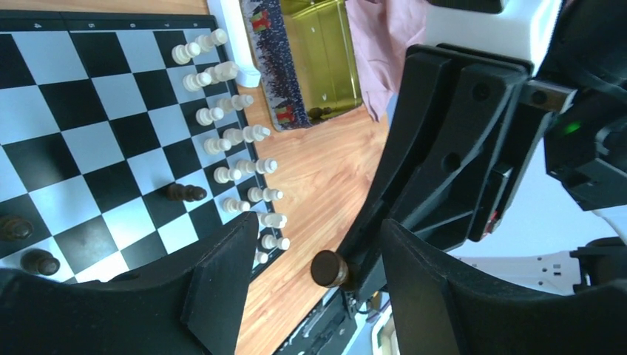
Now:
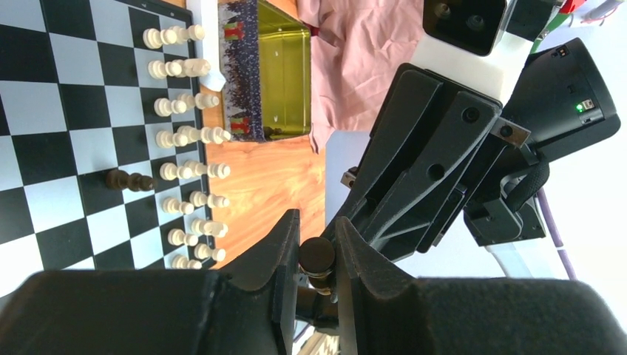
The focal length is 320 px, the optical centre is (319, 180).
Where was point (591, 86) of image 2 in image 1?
moved
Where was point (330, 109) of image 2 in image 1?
[383, 72]
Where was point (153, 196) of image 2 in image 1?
[212, 200]
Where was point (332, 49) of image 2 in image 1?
[374, 6]
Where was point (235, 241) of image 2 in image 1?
[302, 226]
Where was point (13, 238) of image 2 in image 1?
[104, 257]
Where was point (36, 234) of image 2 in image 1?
[120, 250]
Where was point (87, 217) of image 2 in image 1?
[158, 229]
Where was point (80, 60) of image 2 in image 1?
[122, 94]
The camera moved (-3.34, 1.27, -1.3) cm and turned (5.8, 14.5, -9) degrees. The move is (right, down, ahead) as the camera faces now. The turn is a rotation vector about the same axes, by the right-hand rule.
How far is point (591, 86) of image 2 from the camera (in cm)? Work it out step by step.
Match in image 1: it moved, so can't triangulate
Depth by eye: about 19.3 cm
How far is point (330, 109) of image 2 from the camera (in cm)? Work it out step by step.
Match in image 1: (383, 72)
Lens distortion: small
With the camera's turn undone = (383, 72) rotated by (-5.8, -14.5, 9) degrees = (314, 114)
Disparity in x = 314 - 330 = -16 px
Pixels from centre = 314 - 319 = -5 px
Depth = (focal length * move right - pixels from centre * move ahead) / disparity = (320 * (-3.34) - (-5) * (-1.3)) / (-16) = (-1068.8 - 6.5) / (-16) = -1075.3 / (-16) = 67.2 cm
